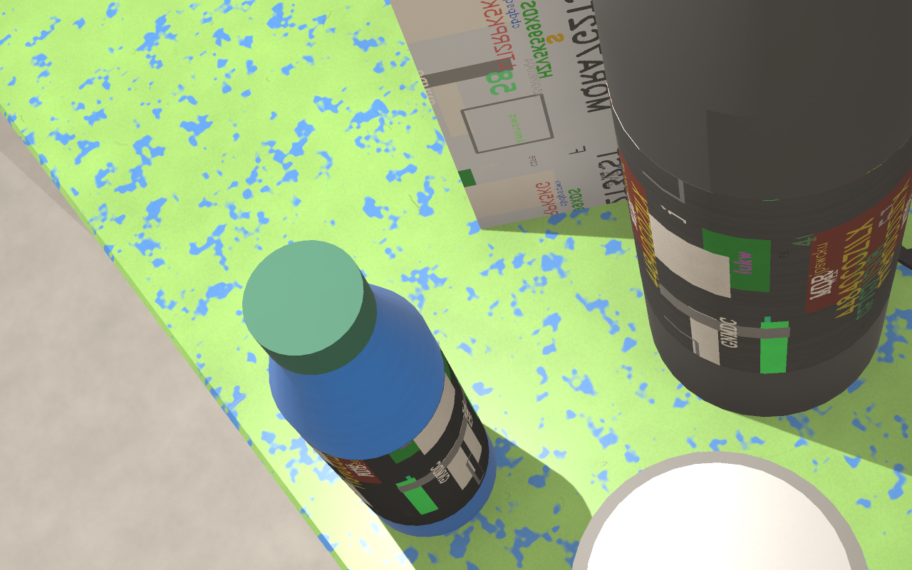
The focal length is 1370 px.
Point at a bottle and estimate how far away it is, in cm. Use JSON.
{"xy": [369, 389], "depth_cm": 34.4}
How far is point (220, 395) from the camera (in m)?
0.480
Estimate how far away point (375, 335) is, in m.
0.339
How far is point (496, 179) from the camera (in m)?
0.456
